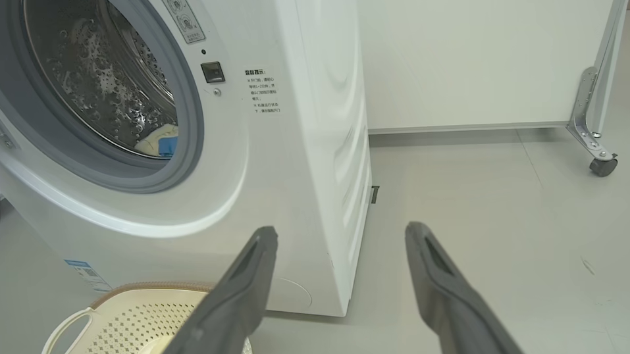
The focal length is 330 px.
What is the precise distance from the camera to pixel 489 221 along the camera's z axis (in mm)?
724

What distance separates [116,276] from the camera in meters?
0.670

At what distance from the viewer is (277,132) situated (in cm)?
37.1

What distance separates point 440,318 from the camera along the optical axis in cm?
7.7

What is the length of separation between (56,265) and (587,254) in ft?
4.124

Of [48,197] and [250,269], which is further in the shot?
[48,197]

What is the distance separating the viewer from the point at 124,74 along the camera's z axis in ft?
2.199

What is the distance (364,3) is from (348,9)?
12.50 inches

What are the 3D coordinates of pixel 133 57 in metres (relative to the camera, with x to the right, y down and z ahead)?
(-0.356, -0.235, 0.678)

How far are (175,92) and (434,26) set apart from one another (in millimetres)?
688

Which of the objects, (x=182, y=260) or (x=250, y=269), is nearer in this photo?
(x=250, y=269)

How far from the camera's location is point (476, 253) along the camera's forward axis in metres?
0.659

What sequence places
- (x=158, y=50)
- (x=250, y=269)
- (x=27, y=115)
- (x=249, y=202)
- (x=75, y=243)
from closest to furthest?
(x=250, y=269) < (x=158, y=50) < (x=249, y=202) < (x=27, y=115) < (x=75, y=243)

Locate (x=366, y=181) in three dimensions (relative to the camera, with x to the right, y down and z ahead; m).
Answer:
(0.127, 0.014, 0.787)

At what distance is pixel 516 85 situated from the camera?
0.860m

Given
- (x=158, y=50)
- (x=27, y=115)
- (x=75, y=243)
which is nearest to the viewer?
(x=158, y=50)

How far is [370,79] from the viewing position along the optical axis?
91.4 centimetres

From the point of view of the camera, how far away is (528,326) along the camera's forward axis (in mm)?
516

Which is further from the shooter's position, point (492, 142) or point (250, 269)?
point (492, 142)

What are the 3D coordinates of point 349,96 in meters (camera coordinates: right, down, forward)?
(0.063, -0.142, 0.580)

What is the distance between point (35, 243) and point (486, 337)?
4.118 ft

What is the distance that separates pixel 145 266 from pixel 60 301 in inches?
13.12

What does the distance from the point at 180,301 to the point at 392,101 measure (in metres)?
0.731
